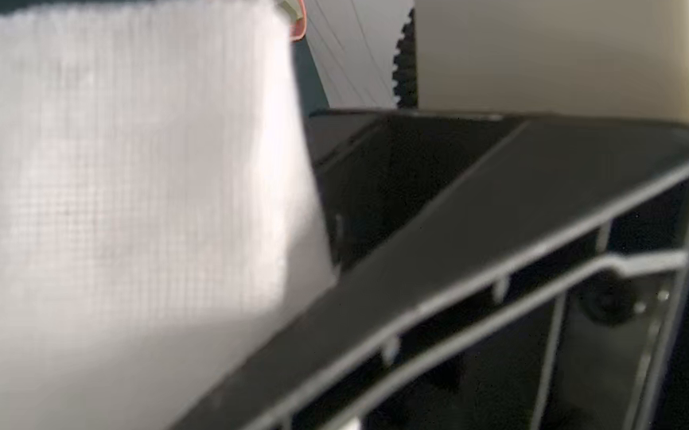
> Camera-to-point at <62, 226> range?
Options: 19 cm | 5 cm | 3 cm | 10 cm
5 cm
> Estimate how far from the lens the point at <135, 218> is.
Options: 53 cm | 5 cm | 12 cm | 25 cm
5 cm
> How far away from the viewer does the point at <189, 247> sit?
Options: 2 cm | 4 cm | 3 cm | 6 cm
6 cm
> The point at <270, 56> — depth?
Options: 19 cm | 6 cm | 3 cm | 11 cm
6 cm
> Please tell me the depth of the point at <117, 80> as seen from the camera.
Options: 3 cm | 4 cm | 6 cm | 8 cm
6 cm
> The point at <62, 226> and the point at <270, 56>: distance?
Options: 3 cm | 4 cm
3 cm
